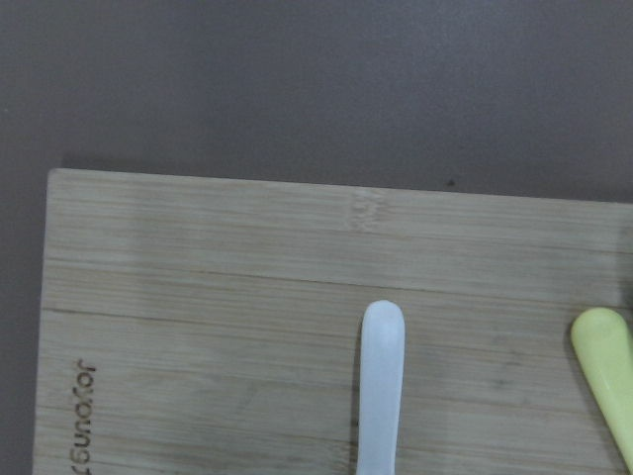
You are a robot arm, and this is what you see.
Any idea how far the spot at (571,371) is from the spot at (65,162) (m)? A rough figure will do.
Straight line: 0.25 meters.
Any idea how far the spot at (409,18) is from the spot at (537,82) (m)? A rough figure will do.
Straight line: 0.06 meters.
Any idea how far the spot at (259,251) is from the spot at (541,17) (m)? A rough figure will do.
Straight line: 0.16 meters.
What's the camera depth reading for the spot at (571,371) (m)? A rough figure will do.
0.19 meters.
How far off is the spot at (259,251) from whoever took this picture (m)? A rough figure will do.
Around 0.20 meters.
At what distance from the camera does the spot at (136,62) appear (m)? A rough figure will do.
Around 0.22 meters.
Let me know the depth of the spot at (65,162). [m] A rough figure will do.
0.22 meters from the camera.
